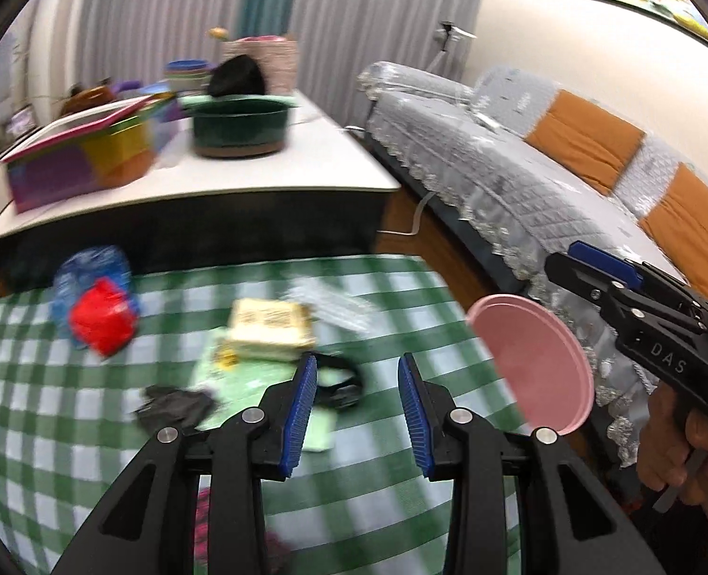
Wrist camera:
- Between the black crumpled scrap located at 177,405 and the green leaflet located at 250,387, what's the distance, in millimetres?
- 65 millimetres
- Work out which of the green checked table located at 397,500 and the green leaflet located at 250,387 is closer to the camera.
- The green checked table
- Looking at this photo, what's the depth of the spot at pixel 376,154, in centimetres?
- 156.1 centimetres
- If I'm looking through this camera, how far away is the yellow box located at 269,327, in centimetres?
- 23.7 centimetres
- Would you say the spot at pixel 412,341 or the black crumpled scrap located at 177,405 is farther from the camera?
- The spot at pixel 412,341
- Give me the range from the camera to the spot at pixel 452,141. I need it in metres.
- 0.893 metres
